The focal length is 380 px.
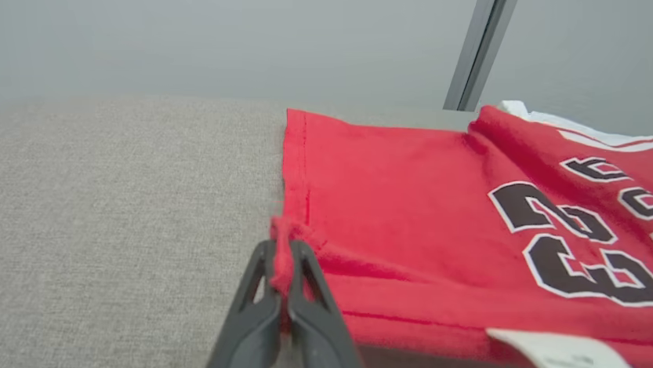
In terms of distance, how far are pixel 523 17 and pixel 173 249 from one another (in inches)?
28.27

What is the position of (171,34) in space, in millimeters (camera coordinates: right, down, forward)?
(-262, -252, 654)

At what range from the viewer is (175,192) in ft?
0.817

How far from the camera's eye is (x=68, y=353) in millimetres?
150

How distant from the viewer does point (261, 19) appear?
0.655 m

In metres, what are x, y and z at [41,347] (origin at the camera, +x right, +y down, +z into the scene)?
(-0.125, 0.071, 0.150)

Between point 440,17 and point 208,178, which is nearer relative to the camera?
point 208,178

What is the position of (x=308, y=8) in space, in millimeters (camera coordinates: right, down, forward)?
(-30, -284, 653)

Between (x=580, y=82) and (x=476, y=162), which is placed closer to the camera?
(x=476, y=162)

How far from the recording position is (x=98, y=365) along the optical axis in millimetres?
147

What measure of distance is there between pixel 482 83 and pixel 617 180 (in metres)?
0.518

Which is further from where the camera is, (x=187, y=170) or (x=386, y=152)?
(x=386, y=152)

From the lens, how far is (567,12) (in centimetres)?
69.7

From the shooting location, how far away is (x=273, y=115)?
380 millimetres

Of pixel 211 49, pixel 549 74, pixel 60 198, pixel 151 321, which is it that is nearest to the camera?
pixel 151 321

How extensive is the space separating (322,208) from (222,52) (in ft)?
1.721

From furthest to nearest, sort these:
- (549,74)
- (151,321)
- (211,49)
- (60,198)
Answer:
(549,74) > (211,49) > (60,198) > (151,321)

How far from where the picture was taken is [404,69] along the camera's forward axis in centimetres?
72.2

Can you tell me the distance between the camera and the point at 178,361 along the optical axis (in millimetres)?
153

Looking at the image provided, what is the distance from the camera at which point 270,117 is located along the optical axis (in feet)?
1.231

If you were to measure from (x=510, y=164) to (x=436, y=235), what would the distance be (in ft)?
0.365

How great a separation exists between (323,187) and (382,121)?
5.89 inches

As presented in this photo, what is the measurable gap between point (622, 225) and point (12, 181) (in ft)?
1.358
